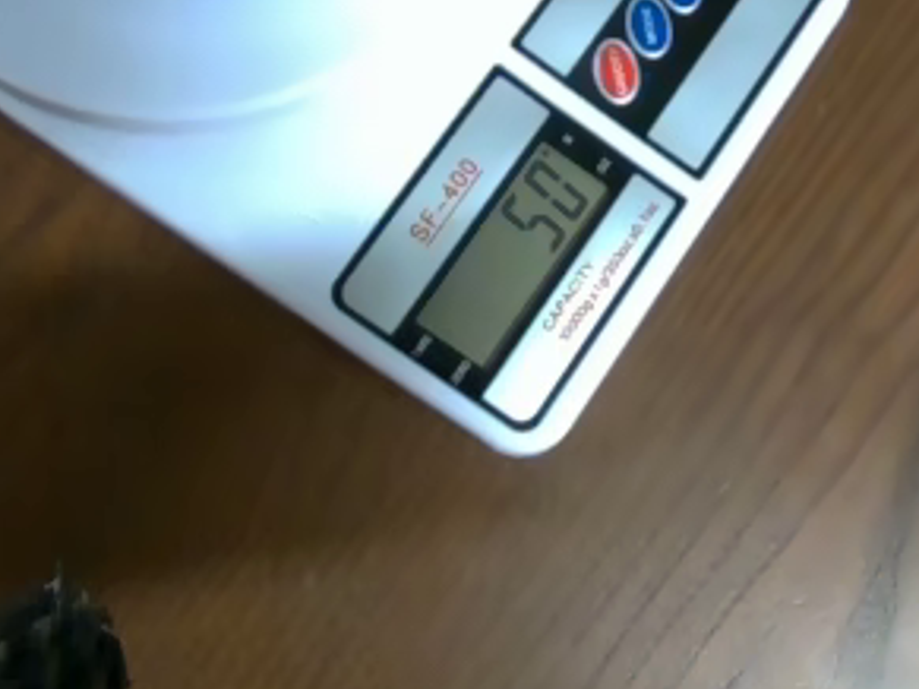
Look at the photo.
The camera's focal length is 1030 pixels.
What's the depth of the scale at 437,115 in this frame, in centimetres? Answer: Looks like 23.6 centimetres.
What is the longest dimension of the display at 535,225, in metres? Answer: 0.051 metres, roughly.
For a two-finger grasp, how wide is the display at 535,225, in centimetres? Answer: Approximately 1.9 centimetres.
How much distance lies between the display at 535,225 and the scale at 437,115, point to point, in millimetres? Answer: Estimated: 34 millimetres.
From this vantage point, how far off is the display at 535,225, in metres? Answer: Looks like 0.237 metres.
